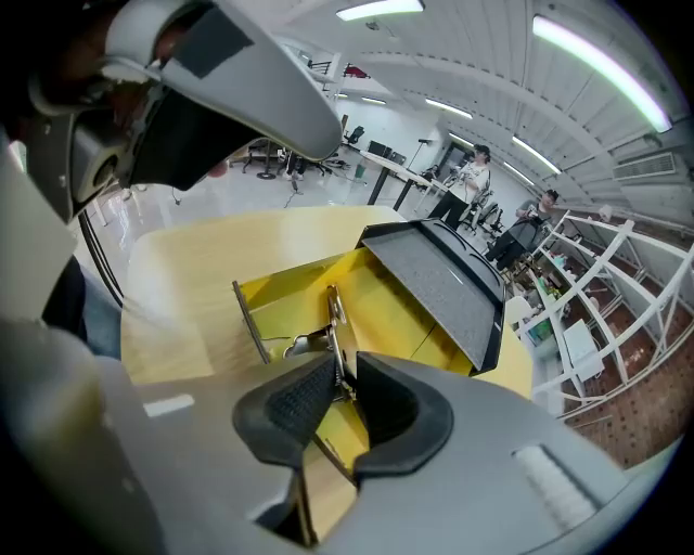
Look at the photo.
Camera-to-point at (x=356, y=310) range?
about 0.494 meters
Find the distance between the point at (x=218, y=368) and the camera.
about 0.273 meters
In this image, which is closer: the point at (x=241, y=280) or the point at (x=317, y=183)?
the point at (x=241, y=280)
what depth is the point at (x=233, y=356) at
about 0.304 meters
